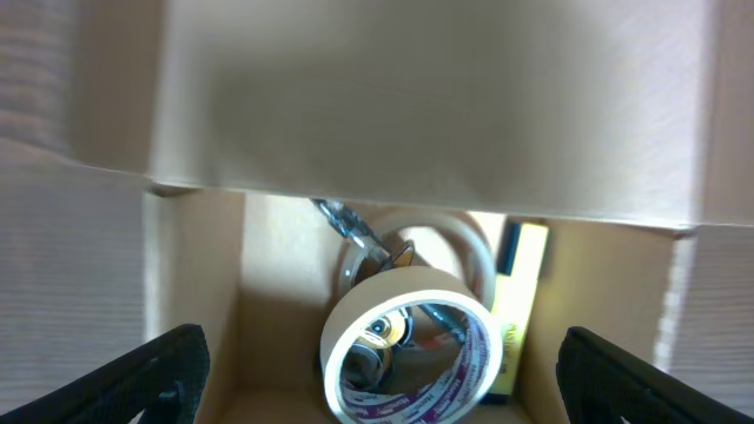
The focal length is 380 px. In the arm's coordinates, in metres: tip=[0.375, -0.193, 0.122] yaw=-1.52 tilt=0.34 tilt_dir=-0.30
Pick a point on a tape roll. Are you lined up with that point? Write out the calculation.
Tape roll: at (402, 287)
Going straight down, the gripper lands at: (353, 244)
Offset right in the picture ~ 0.020 m
Offset up in the picture ~ -0.012 m
Picture right, in the arm's axes = (cos(yaw), sin(yaw)) = (cos(-1.52), sin(-1.52)) = (0.051, -0.999)
Picture up, in the arm's axes = (-sin(yaw), cos(yaw)) = (0.999, 0.051)
Move = offset right * picture right + offset up * picture up = 0.020 * (0.051, -0.999) + (-0.012) * (0.999, 0.051) = (-0.011, -0.021) m
Goal = tip + move = (0.375, -0.193) + (-0.011, -0.021) = (0.364, -0.214) m
Distance to move = sqrt((-0.011)**2 + (-0.021)**2) = 0.024 m
Lined up (within 0.02 m)? 0.024 >= 0.02, so no
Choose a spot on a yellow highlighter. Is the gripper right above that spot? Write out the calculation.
Yellow highlighter: at (520, 264)
Going straight down, the gripper lands at: (353, 244)
Offset right in the picture ~ 0.097 m
Offset up in the picture ~ -0.013 m
Picture right, in the arm's axes = (cos(yaw), sin(yaw)) = (cos(-1.52), sin(-1.52)) = (0.051, -0.999)
Picture up, in the arm's axes = (-sin(yaw), cos(yaw)) = (0.999, 0.051)
Move = offset right * picture right + offset up * picture up = 0.097 * (0.051, -0.999) + (-0.013) * (0.999, 0.051) = (-0.008, -0.098) m
Goal = tip + move = (0.375, -0.193) + (-0.008, -0.098) = (0.367, -0.291) m
Distance to move = sqrt((-0.008)**2 + (-0.098)**2) = 0.098 m
Lined up (within 0.02 m)? 0.098 >= 0.02, so no
